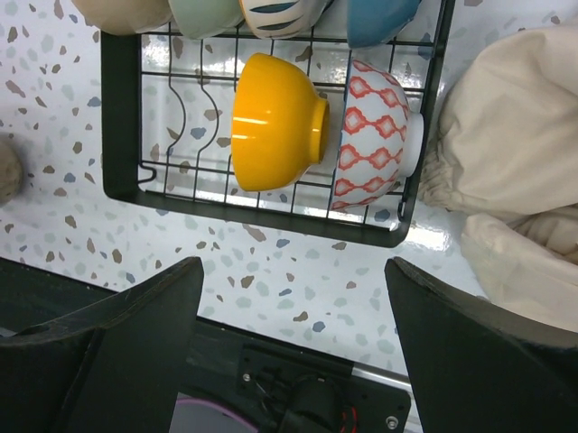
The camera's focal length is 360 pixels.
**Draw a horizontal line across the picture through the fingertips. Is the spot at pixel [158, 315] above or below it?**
Below

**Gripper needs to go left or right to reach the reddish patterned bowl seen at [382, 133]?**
Right

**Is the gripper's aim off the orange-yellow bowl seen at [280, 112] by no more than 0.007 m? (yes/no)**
No

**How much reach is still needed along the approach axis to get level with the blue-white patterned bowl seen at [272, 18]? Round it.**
19 cm

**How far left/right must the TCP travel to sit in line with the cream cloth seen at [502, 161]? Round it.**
Right by 15 cm

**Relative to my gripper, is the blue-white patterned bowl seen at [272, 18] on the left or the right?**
Left

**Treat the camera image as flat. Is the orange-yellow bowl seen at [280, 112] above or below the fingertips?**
Above

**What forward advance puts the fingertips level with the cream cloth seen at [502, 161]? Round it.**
12 cm

